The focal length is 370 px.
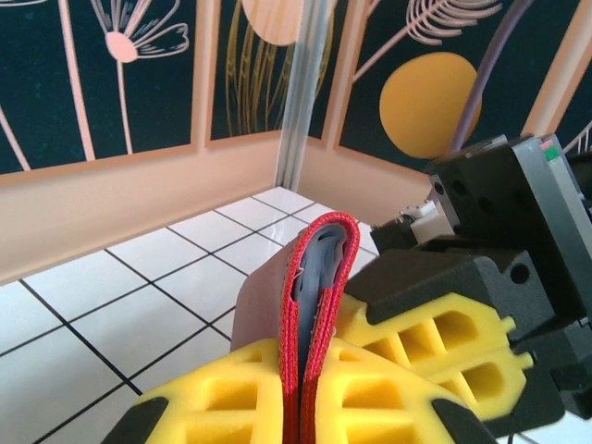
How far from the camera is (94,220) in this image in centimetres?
49.1

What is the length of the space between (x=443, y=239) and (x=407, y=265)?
39 millimetres

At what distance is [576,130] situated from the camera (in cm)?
53.8

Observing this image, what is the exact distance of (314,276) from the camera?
80mm

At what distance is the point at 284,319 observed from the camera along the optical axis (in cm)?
7.5

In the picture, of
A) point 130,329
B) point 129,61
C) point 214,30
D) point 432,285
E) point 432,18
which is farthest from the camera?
point 432,18

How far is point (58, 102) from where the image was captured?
0.402m

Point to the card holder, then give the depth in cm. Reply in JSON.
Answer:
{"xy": [319, 268], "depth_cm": 8.1}

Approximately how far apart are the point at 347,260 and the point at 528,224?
6.2 centimetres

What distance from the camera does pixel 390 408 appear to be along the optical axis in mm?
63

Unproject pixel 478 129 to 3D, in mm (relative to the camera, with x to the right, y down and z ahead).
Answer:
(310, -160, 610)

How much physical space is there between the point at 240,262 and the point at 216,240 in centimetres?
6.6

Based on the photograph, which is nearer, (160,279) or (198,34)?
(160,279)

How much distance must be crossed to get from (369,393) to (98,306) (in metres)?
0.399

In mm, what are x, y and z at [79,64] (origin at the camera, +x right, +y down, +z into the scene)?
(-240, -179, 405)

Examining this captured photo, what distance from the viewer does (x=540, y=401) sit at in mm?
100

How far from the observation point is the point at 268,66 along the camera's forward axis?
26.41 inches

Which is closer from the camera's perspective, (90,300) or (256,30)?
(90,300)
